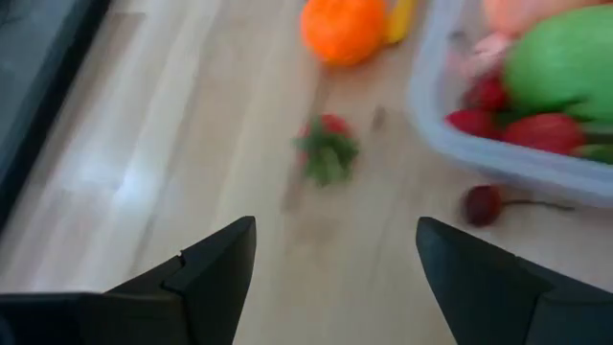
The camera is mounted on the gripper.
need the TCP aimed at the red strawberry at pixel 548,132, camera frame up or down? up
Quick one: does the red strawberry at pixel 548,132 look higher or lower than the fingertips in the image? higher
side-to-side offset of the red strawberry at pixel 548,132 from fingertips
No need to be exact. right 10 centimetres
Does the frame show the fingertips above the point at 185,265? yes
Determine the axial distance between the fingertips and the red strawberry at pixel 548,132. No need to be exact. roughly 4 centimetres
